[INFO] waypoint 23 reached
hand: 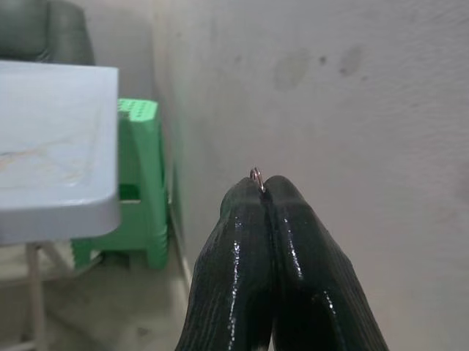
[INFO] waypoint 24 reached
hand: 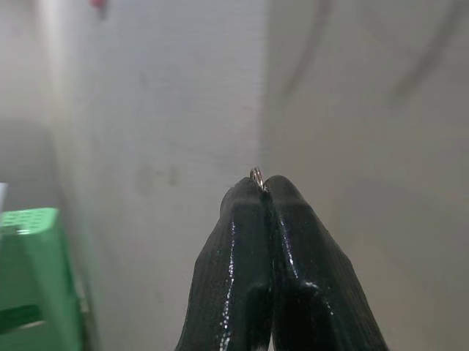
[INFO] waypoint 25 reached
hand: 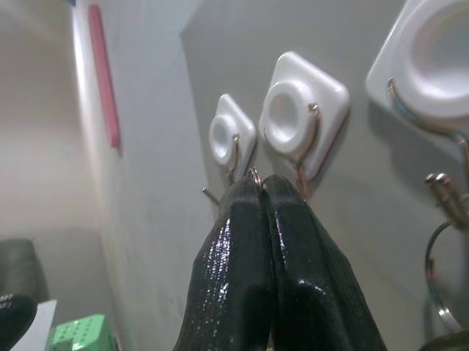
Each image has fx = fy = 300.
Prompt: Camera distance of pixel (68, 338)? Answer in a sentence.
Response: The distance between the lens and pixel (68, 338) is 881 mm.

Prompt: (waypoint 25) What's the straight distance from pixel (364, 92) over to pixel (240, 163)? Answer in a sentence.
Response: The 3D distance between pixel (364, 92) and pixel (240, 163) comes to 87 mm.

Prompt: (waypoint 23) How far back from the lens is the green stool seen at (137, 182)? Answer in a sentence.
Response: The green stool seen at (137, 182) is at a depth of 905 mm.

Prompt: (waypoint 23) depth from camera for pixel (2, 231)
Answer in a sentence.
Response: From the lens, pixel (2, 231) is about 251 mm away.

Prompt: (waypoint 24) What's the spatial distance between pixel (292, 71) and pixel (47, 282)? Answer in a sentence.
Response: From pixel (292, 71) to pixel (47, 282) it is 956 mm.

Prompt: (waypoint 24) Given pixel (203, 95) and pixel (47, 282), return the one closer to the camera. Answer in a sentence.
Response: For pixel (203, 95) versus pixel (47, 282), closer to the camera is pixel (203, 95).

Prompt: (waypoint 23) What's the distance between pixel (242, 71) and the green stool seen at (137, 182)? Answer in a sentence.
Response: The estimated distance from the green stool seen at (137, 182) to pixel (242, 71) is 562 mm.

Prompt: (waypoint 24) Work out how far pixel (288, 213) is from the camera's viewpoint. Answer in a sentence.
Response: In camera coordinates, pixel (288, 213) has a depth of 71 mm.

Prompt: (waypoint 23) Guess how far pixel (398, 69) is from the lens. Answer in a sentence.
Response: Pixel (398, 69) has a depth from the camera of 213 mm.

